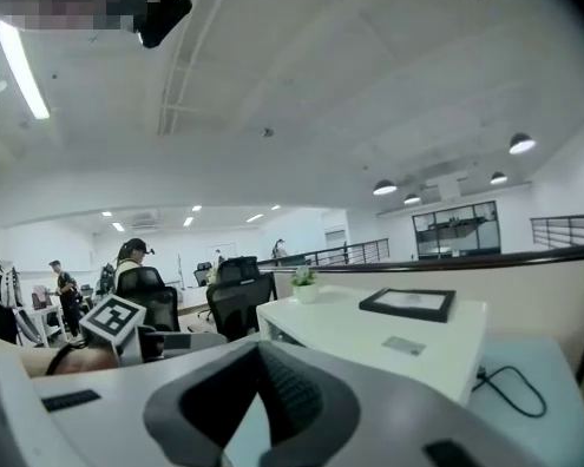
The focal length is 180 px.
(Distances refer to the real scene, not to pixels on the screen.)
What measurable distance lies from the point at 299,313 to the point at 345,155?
4.89 meters

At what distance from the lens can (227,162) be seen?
9.812ft

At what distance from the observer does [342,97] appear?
2717mm

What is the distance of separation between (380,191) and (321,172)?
4.808 ft

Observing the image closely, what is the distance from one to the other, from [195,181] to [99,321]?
2997 mm

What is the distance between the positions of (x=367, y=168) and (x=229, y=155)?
149.44 inches

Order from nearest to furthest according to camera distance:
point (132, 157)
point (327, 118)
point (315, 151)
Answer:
point (132, 157) → point (327, 118) → point (315, 151)

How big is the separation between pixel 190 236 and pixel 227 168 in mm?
2519

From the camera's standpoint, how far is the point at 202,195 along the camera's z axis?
2.67m

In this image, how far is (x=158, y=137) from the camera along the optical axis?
7.484 feet

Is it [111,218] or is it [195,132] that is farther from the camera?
[111,218]

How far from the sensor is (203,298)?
5.500 ft

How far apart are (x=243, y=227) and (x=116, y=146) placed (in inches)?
148.75

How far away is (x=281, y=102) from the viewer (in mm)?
2675

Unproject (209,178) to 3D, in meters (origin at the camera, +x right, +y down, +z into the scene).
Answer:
(-1.367, -0.961, 2.769)

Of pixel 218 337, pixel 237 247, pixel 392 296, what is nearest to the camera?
pixel 218 337

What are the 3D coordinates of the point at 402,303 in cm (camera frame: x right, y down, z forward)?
(19.8, 11.7, 28.1)

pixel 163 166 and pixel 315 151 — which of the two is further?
pixel 315 151

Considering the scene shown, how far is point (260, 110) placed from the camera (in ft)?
9.09

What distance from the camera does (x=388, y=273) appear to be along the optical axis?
77.3 centimetres

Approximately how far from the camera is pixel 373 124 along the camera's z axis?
3.43 m

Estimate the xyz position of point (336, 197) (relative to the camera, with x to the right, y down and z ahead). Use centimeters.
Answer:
(119.4, -95.5, 475.1)
